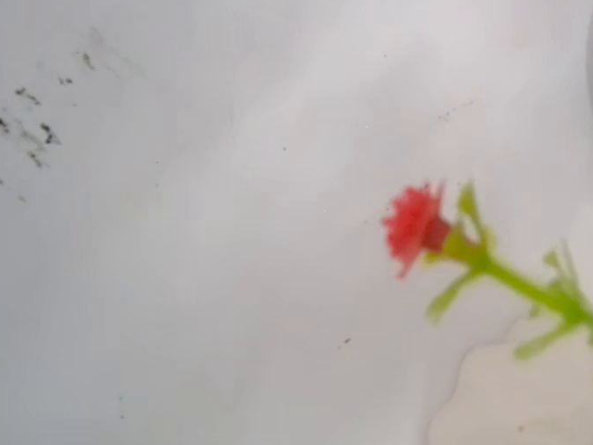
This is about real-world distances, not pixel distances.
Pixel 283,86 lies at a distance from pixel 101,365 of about 8.0 centimeters.
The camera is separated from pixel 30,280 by 16.4 centimeters.
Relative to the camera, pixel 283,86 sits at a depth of 17.0 centimeters.
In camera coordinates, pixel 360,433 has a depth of 15.7 centimeters.
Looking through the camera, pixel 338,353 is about 16.0 centimeters away.
